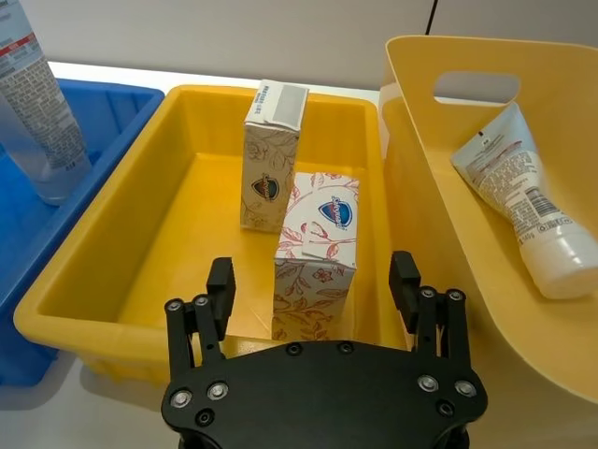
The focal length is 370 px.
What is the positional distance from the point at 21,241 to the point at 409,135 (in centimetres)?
30.1

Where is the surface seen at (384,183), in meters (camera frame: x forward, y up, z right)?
(0.269, 0.028, 0.061)

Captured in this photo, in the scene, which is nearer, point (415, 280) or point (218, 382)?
point (218, 382)

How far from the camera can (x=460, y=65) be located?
0.31 m

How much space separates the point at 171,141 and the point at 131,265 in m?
0.11

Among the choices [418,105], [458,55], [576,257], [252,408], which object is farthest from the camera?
[418,105]

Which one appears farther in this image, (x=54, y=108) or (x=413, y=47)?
(x=413, y=47)

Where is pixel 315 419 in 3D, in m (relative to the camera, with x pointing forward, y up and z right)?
(0.093, -0.050, 0.004)

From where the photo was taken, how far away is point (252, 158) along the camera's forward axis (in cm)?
23.9

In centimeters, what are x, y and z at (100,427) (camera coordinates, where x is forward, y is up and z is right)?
(20.1, -11.3, -11.1)

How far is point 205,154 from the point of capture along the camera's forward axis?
1.176 ft

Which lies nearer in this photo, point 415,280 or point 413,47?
point 415,280

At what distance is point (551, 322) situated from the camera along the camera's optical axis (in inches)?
10.06

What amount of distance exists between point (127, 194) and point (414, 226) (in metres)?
0.18

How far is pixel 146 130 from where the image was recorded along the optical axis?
0.900 ft

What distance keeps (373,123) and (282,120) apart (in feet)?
0.35

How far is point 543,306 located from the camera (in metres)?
0.26

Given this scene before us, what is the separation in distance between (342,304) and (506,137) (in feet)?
0.81

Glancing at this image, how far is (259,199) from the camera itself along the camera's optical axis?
26.6 centimetres

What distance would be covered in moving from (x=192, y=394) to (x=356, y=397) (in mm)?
46

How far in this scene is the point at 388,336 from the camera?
17.8cm

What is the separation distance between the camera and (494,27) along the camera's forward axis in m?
0.40

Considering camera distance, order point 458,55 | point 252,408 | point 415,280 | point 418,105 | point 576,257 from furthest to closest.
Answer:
point 418,105 → point 458,55 → point 576,257 → point 415,280 → point 252,408
